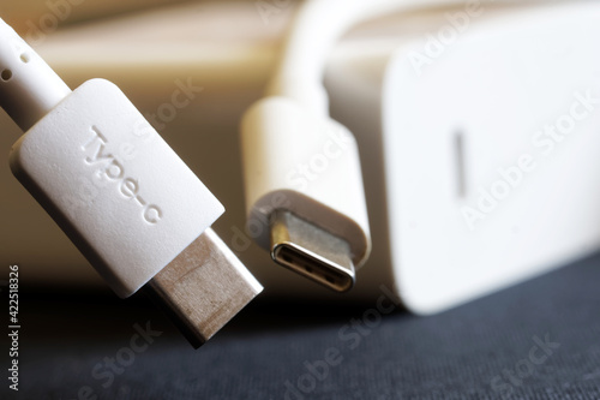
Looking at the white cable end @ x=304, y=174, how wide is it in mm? 12 mm
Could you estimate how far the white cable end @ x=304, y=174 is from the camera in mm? 124 mm
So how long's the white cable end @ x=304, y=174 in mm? 18 mm
